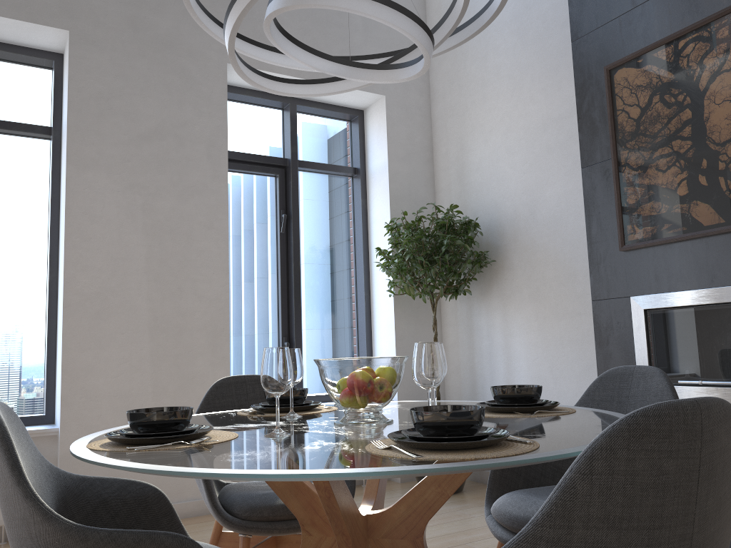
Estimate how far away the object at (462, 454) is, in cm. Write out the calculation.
Endpoints: (365, 447), (533, 450)
Real size ≈ 35.5 cm
Apparent size = sqrt((533 - 365)^2 + (450 - 447)^2) = 168 px
Focal length ≈ 630 px
Depth = focal length * real size / apparent size = 630 * 35.5 / 168 = 133.1 cm
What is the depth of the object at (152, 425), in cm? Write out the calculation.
Endpoints: (106, 433), (212, 426)
Real size ≈ 26.6 cm
Apparent size = sqrt((212 - 106)^2 + (433 - 426)^2) = 106 px
Depth = focal length * real size / apparent size = 630 * 26.6 / 106 = 158.1 cm
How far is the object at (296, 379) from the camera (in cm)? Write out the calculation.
Endpoints: (294, 348), (294, 421)
Real size ≈ 23.8 cm
Apparent size = 421 - 348 = 73 px
Depth = focal length * real size / apparent size = 630 * 23.8 / 73 = 205.4 cm
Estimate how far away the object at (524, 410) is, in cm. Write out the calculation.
Endpoints: (484, 409), (573, 409)
Real size ≈ 27.8 cm
Apparent size = 573 - 484 = 89 px
Depth = focal length * real size / apparent size = 630 * 27.8 / 89 = 196.8 cm
